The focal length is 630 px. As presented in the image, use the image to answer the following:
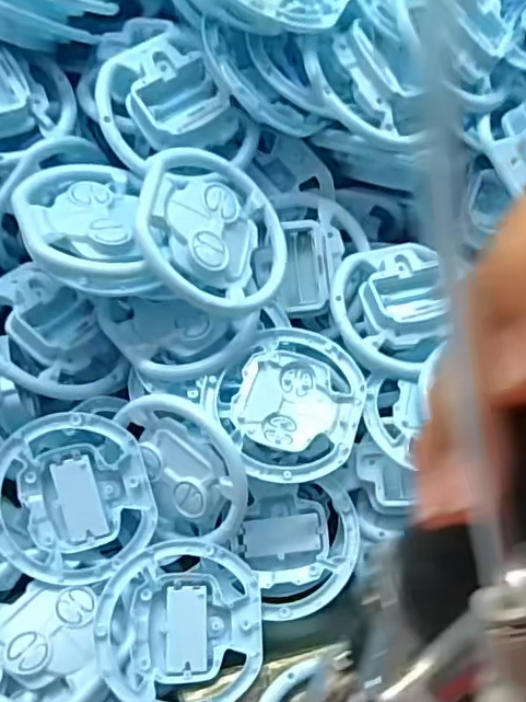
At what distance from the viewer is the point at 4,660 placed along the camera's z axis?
0.358 metres

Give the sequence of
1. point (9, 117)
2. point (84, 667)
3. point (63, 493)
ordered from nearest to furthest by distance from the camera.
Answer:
point (84, 667), point (63, 493), point (9, 117)

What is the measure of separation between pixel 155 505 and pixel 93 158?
0.822 ft

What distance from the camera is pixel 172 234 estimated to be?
0.395 meters

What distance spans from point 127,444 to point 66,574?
0.090 metres

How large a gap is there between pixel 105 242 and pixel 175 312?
6.1 centimetres

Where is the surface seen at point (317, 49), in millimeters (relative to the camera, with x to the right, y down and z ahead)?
(36, -184, 443)

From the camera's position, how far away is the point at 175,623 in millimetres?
376

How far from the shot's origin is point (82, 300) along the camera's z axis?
459mm

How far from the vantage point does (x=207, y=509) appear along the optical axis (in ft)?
1.302

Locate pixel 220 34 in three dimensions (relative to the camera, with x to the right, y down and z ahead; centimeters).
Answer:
(-2.5, -19.1, 44.3)

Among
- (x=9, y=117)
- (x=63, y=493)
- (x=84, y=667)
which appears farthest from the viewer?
(x=9, y=117)

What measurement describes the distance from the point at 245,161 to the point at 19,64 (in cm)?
15.3

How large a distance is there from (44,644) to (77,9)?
406 millimetres

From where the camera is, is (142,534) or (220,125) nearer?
(142,534)

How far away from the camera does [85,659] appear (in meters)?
0.365

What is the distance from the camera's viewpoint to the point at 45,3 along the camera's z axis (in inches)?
18.05

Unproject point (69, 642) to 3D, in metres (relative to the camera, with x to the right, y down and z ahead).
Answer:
(-0.118, 0.177, 0.367)

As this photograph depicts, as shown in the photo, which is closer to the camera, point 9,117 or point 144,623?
point 144,623

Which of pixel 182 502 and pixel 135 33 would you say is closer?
pixel 182 502

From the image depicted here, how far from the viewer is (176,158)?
1.363ft

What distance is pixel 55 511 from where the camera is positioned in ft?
1.328

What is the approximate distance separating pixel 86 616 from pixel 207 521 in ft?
0.304
